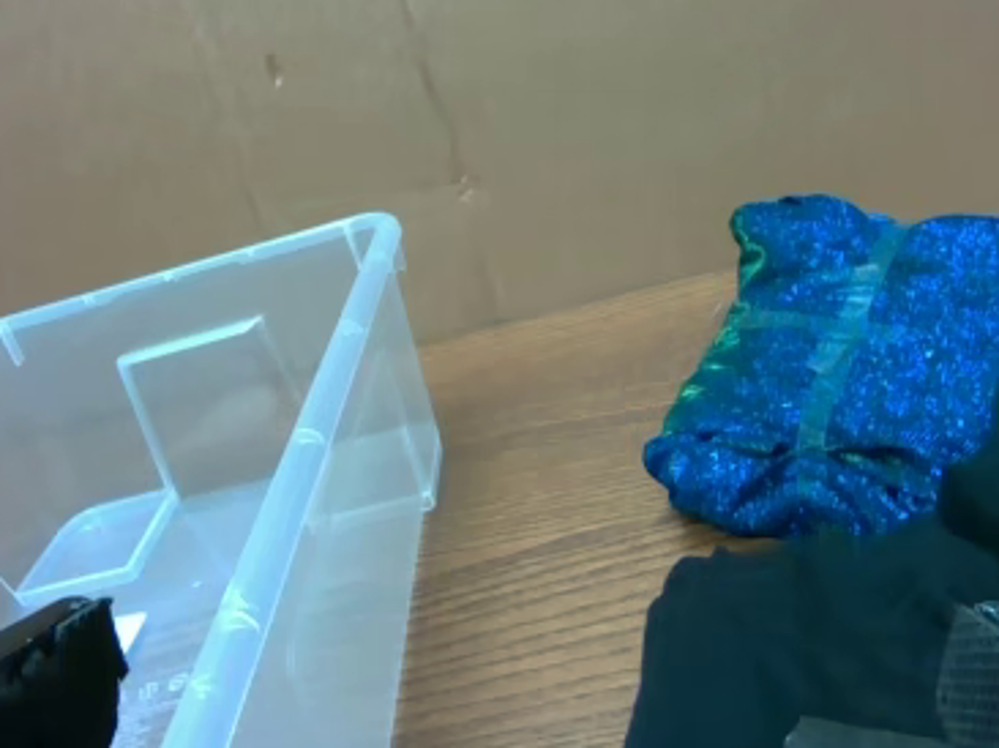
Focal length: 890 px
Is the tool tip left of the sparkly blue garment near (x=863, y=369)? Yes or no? yes
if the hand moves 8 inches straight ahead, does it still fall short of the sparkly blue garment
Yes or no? yes
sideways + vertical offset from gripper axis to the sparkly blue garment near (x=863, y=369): 5.6 inches to the right and 4.1 inches down
